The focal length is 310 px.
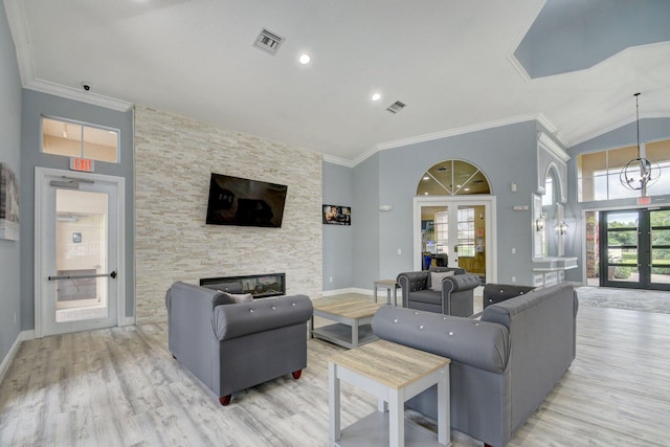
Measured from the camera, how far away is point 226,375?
2414mm

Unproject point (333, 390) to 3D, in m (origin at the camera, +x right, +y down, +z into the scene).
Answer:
(-0.01, 1.01, 1.87)

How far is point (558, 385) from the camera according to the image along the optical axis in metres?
2.81

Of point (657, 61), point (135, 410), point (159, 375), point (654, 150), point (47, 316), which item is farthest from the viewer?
point (654, 150)

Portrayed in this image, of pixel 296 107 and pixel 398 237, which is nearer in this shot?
pixel 296 107

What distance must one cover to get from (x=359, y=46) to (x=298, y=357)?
3.98m

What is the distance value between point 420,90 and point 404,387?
202 inches

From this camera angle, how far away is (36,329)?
13.6 ft

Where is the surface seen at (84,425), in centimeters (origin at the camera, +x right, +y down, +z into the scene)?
(-178, 144, 219)

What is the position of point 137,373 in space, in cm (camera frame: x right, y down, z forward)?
(-196, 148, 306)

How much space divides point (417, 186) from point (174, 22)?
5.45 meters

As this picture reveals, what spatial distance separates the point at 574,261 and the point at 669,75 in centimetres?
472

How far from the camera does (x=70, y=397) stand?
2592mm

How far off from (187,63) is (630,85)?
8290 millimetres

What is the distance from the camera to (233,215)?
578 centimetres

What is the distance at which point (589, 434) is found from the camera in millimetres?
2064

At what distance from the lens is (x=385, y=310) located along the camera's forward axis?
2.35 meters

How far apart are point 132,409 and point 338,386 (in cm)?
173

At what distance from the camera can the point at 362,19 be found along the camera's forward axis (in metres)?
3.81

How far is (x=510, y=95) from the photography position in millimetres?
5715

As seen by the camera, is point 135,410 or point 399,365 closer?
point 399,365

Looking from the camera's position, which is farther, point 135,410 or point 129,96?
point 129,96

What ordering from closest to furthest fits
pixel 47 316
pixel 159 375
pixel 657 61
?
pixel 159 375 → pixel 47 316 → pixel 657 61
